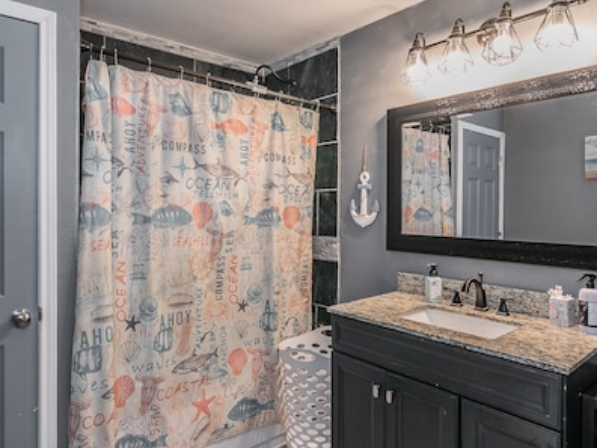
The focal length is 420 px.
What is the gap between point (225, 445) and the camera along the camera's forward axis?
222 centimetres

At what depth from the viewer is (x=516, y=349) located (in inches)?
54.8

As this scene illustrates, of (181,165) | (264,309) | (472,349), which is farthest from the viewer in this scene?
(264,309)

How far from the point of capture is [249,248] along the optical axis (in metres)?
2.29

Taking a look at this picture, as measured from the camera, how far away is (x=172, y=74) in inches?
100

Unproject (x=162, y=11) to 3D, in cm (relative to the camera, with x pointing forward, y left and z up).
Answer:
(210, 72, 112)

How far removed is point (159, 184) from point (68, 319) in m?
0.68

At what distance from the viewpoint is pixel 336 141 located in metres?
2.56

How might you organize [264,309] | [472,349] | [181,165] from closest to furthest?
[472,349], [181,165], [264,309]

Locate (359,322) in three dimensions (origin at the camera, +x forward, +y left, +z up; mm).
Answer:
(1780, -249, -405)

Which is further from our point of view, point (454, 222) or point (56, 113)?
point (454, 222)

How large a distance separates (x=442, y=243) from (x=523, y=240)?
36cm

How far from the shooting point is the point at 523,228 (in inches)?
71.0

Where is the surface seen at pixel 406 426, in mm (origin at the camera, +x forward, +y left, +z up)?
(1640, -402, -760)

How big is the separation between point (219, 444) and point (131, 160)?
59.5 inches

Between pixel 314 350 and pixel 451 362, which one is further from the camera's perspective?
pixel 314 350

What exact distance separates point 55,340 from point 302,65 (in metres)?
2.14

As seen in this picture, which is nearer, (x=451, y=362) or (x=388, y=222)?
(x=451, y=362)

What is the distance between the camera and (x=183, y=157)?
6.52 ft

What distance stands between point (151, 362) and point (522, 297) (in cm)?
165

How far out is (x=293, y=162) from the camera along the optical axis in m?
2.47

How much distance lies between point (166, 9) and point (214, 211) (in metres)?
1.08

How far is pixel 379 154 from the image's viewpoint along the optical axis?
7.66 ft
